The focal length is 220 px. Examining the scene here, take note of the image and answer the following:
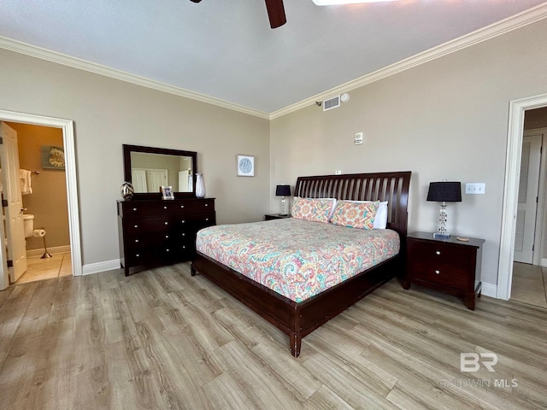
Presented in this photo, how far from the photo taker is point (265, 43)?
267 cm

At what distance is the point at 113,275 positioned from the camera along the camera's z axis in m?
3.25

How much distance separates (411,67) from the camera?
10.1 feet

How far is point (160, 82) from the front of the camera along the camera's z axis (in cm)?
367

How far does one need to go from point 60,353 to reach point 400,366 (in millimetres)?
2534

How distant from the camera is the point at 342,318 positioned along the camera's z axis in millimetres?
2188

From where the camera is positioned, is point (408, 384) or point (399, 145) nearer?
point (408, 384)

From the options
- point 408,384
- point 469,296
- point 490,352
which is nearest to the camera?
point 408,384

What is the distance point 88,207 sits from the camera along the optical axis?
3.25 metres

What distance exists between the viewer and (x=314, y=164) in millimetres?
4402

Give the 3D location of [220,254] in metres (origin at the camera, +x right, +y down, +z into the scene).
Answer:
(-0.58, 0.55, 2.47)

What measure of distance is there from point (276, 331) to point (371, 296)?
4.22ft

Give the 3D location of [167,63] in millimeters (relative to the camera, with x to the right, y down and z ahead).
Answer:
(-1485, -1974, 3121)

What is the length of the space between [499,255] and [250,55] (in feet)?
12.5

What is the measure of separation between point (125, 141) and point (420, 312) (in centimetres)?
449

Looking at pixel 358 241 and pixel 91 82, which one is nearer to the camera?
pixel 358 241

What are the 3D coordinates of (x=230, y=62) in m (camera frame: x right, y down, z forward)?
(-0.60, -1.97, 3.10)

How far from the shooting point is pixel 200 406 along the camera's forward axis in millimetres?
1301

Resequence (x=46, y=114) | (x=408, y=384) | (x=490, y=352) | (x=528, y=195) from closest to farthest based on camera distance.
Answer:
(x=408, y=384), (x=490, y=352), (x=46, y=114), (x=528, y=195)

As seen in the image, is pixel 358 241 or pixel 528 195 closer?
pixel 358 241

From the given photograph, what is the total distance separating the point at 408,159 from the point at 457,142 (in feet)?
1.86

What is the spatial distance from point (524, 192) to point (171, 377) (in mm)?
5426

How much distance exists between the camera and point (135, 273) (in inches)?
131
